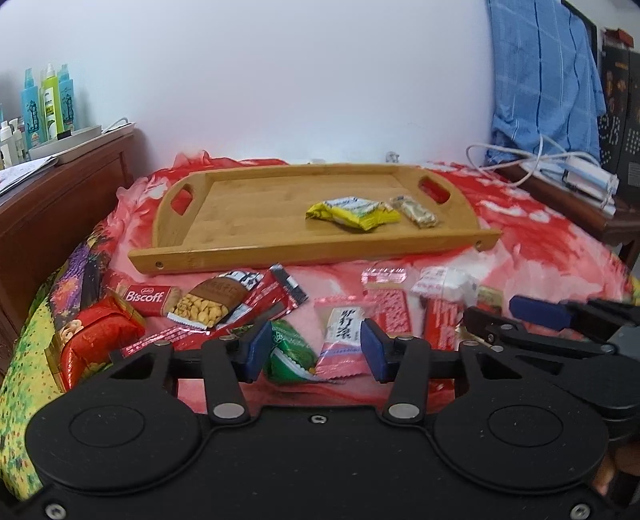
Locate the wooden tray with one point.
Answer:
(257, 247)

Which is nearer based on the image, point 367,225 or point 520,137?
point 367,225

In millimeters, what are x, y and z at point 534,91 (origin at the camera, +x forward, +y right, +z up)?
(593, 618, 461)

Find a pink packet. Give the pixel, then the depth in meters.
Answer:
(341, 335), 0.183 meters

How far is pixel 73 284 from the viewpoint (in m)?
0.248

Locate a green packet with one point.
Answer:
(289, 354)

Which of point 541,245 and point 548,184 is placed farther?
point 548,184

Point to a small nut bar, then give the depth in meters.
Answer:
[413,211], 0.335 meters

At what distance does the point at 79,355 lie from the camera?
0.149 m

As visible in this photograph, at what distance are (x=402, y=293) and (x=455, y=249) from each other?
0.092m

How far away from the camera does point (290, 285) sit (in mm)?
231

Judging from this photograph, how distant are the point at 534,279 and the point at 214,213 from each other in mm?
382

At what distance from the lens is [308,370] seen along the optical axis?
0.166 meters

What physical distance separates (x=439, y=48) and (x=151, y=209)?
760 millimetres

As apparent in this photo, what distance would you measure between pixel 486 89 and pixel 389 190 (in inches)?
22.89

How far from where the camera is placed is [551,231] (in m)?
0.367

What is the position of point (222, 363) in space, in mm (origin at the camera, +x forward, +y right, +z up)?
(82, -29, -33)

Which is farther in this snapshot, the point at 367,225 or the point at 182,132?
the point at 182,132

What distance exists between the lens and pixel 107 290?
0.242 metres

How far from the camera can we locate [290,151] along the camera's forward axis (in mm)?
701

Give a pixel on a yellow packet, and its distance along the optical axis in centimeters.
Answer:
[354,213], 29.8 centimeters

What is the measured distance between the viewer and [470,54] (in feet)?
1.990
